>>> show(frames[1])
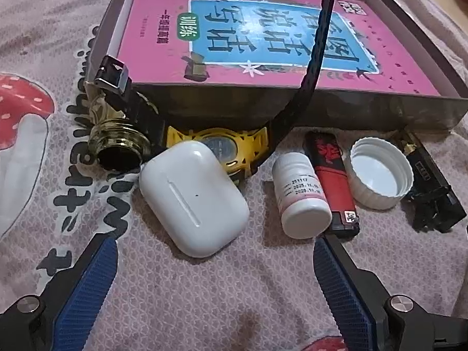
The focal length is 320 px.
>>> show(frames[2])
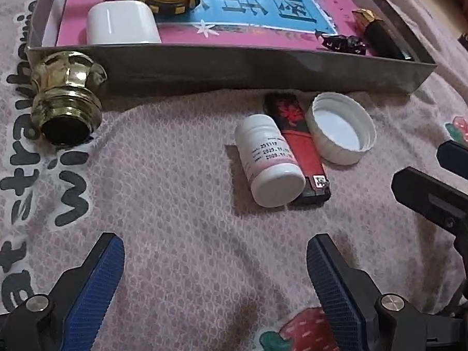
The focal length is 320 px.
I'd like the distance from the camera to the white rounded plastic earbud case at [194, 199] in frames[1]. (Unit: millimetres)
160
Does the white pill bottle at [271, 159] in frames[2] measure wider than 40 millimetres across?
Nope.
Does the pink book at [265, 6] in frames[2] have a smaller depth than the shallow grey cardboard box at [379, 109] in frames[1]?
Nope.
